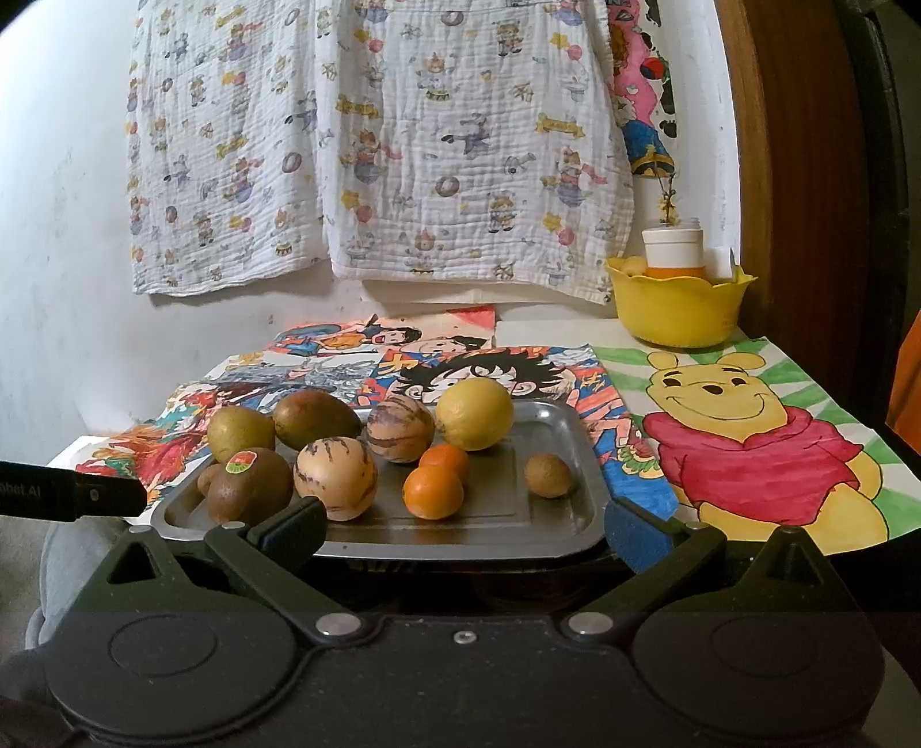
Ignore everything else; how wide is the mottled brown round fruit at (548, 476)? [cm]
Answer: 2.8 cm
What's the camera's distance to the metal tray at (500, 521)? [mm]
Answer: 251 mm
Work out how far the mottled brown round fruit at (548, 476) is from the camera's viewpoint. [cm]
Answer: 25.4 cm
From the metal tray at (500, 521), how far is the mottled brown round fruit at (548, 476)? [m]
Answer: 0.039 m
